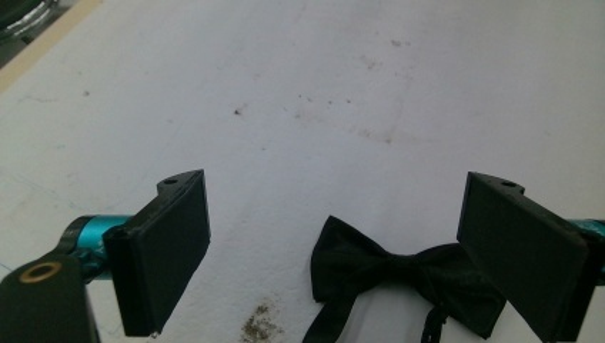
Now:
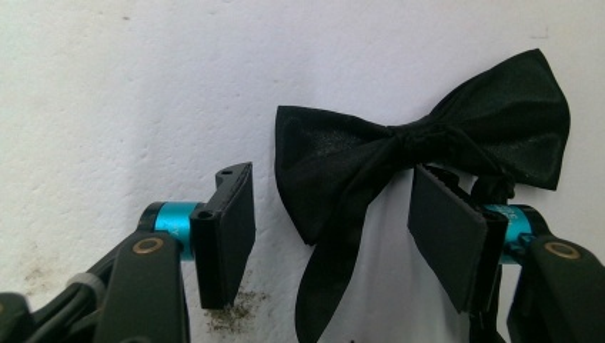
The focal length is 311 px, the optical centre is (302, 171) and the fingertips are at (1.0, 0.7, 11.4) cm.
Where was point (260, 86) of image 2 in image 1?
[320, 204]
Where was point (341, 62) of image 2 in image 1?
[372, 204]
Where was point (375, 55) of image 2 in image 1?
[394, 206]
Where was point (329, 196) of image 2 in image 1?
[337, 277]
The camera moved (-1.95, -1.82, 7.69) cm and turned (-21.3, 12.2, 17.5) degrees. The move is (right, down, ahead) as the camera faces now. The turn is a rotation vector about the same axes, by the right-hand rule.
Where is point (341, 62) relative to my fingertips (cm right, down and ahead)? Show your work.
In image 1: (372, 204)
Lens distortion: small
Without the rotation = (372, 204) rotated by (21.3, -12.2, -17.5) degrees = (295, 75)
Shift in x = 295 − 341 = -46 px
Pixels from centre = 295 − 302 = -7 px
Depth = (focal length × move right − pixels from centre × move ahead) / shift = (311 × (-1.95) − (-7) × 7.69) / (-46) = (-606.45 − (-53.83)) / (-46) = -552.62 / (-46) = 12.0 cm
Right of the camera = (x − centre x) × depth / focal length = (341 − 302) × 12.0 / 311 = 1.5 cm
Down from the camera = (y − centre y) × depth / focal length = (62 − 171) × 12.0 / 311 = -4.2 cm
From the fingertips = (right, down, depth) − fingertips = (1.5, -4.2, 12.0) − (1.0, 0.7, 11.4) = (0.5, -4.9, 0.6) cm
Is that point where the fingertips would close? no
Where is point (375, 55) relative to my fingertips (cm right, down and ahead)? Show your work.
In image 1: (394, 206)
Lens distortion: small
Without the rotation = (394, 206) rotated by (21.3, -12.2, -17.5) degrees = (316, 71)
Shift in x = 316 − 375 = -59 px
Pixels from centre = 316 − 302 = 14 px
Depth = (focal length × move right − pixels from centre × move ahead) / shift = (311 × (-1.95) − 14 × 7.69) / (-59) = (-606.45 − 107.66) / (-59) = -714.11 / (-59) = 12.1 cm
Right of the camera = (x − centre x) × depth / focal length = (375 − 302) × 12.1 / 311 = 2.8 cm
Down from the camera = (y − centre y) × depth / focal length = (55 − 171) × 12.1 / 311 = -4.5 cm
From the fingertips = (right, down, depth) − fingertips = (2.8, -4.5, 12.1) − (1.0, 0.7, 11.4) = (1.8, -5.2, 0.7) cm
Is that point where the fingertips would close? no
